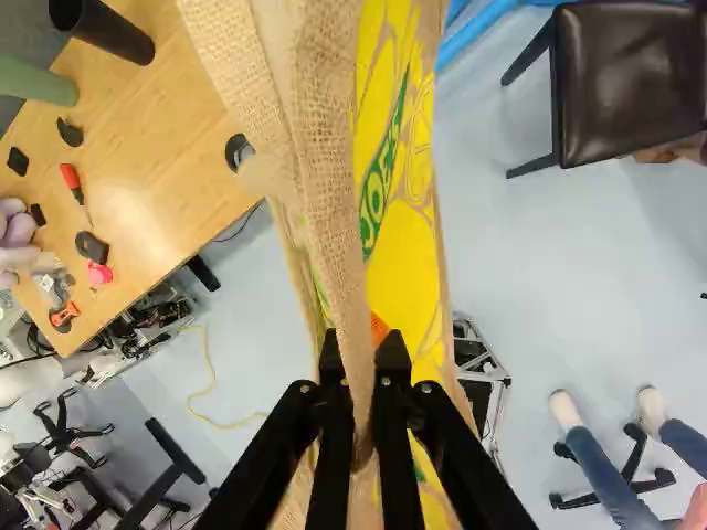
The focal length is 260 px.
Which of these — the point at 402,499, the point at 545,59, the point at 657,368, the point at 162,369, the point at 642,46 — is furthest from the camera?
the point at 162,369

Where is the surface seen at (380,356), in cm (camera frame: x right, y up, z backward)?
(0.9, -4.3, -14.2)

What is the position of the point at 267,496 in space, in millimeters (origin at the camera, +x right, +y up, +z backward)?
(-34, -79, -94)

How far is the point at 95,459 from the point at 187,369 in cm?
134.2

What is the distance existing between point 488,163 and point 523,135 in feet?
0.59

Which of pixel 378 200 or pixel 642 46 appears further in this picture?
pixel 642 46

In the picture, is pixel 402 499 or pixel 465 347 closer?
pixel 402 499

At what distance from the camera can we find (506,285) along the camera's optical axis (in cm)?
131.7

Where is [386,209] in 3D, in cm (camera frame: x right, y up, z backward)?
(1.9, 5.5, -21.9)

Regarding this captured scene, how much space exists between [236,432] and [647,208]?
2.61 meters

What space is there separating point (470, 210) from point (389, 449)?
1318 millimetres

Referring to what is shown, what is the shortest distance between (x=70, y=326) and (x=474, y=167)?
1.63 meters

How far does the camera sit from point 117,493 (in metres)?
2.11

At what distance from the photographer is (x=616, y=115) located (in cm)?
73.4

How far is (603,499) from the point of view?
1.07 m

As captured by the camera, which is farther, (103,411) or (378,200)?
(103,411)

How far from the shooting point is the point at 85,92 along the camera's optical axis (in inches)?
24.91

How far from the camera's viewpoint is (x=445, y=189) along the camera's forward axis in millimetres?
1248

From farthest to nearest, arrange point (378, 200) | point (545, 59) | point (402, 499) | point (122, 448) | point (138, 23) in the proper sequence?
1. point (122, 448)
2. point (545, 59)
3. point (138, 23)
4. point (378, 200)
5. point (402, 499)

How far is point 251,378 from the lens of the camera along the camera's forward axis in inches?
64.83

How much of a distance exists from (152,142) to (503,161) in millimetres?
1291

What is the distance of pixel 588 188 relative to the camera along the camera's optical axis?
1.17 m

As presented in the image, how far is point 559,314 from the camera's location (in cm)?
131.6
